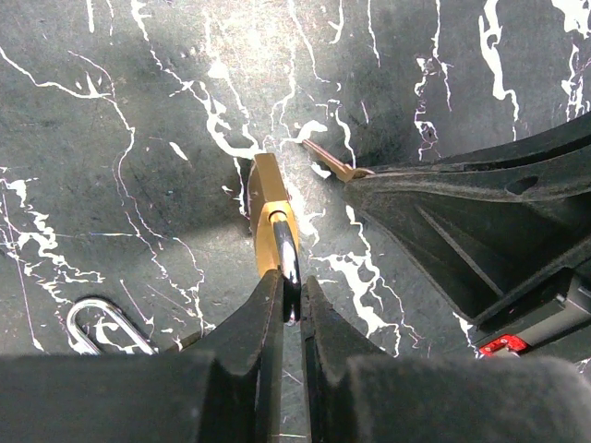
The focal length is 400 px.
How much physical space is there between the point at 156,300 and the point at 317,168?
104 millimetres

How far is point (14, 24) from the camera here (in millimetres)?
149

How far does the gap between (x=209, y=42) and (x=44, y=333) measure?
155 mm

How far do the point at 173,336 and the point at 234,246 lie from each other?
2.30 inches

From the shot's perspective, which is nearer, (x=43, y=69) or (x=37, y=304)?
(x=43, y=69)

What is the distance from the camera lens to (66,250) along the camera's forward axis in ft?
0.592

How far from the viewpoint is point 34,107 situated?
159 mm

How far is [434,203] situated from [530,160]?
0.035 meters

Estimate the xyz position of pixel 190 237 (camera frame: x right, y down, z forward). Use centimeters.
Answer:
(-5.1, 0.8, 19.5)

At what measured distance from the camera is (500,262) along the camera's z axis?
5.59 inches

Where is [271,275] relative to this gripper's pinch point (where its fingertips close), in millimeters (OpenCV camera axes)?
(-6, -2, -20)

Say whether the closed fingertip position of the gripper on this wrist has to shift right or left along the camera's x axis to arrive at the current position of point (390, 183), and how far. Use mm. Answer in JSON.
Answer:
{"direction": "right", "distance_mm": 40}

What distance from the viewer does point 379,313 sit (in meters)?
0.243

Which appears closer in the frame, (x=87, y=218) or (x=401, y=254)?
(x=87, y=218)

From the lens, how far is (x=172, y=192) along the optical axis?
0.185 meters

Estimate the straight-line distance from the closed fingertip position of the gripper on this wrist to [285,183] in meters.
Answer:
0.063

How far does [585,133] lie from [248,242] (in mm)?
145

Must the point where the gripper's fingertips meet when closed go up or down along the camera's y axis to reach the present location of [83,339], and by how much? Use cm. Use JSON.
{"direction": "down", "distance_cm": 3.8}

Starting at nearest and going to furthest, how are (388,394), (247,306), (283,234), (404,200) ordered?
(388,394) → (247,306) → (283,234) → (404,200)

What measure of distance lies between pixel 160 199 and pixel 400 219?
0.356 ft

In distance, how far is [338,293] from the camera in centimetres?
22.9

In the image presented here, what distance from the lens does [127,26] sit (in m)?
0.159

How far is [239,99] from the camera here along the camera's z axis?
0.180m

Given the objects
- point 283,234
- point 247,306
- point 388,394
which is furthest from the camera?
point 283,234

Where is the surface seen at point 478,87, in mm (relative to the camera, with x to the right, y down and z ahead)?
(98, -72, 212)

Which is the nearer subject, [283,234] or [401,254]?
[283,234]

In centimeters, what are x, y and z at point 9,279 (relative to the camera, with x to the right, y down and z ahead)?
(-12.8, 2.6, 17.7)
